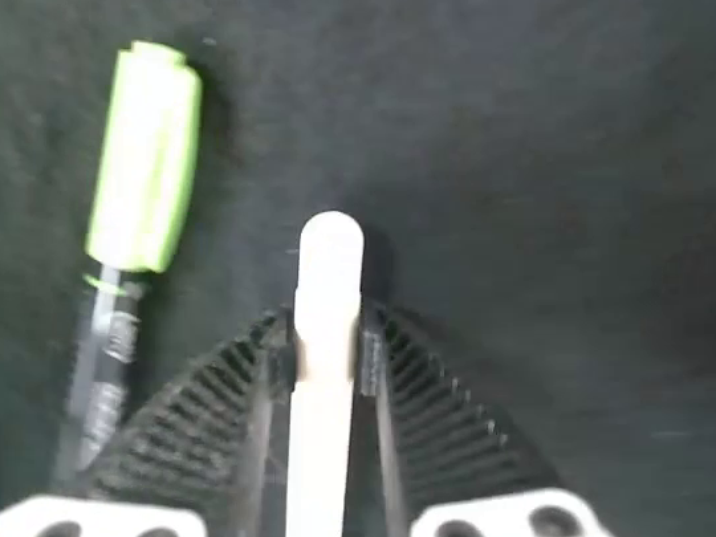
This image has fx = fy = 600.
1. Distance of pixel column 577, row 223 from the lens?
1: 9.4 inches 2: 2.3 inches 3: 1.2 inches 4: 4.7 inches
4
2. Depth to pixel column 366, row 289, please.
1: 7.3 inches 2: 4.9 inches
2
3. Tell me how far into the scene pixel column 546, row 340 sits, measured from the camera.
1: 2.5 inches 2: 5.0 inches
2
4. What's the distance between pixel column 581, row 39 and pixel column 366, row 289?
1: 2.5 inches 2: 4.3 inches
1
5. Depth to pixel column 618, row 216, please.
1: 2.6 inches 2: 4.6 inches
2
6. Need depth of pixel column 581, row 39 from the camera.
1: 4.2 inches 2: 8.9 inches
1
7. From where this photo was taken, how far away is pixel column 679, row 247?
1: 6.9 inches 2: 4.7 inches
2
